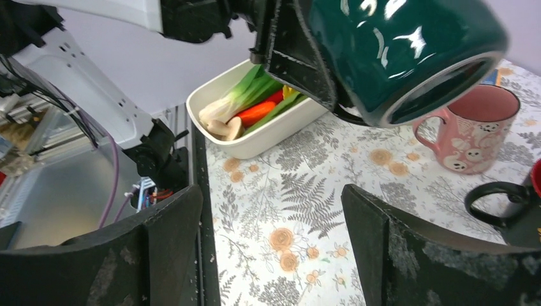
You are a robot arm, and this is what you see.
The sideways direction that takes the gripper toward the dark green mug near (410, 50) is right.
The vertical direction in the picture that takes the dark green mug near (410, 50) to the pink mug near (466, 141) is down.
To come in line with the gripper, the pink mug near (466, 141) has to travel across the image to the left.
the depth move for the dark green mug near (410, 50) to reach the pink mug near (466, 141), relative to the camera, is farther
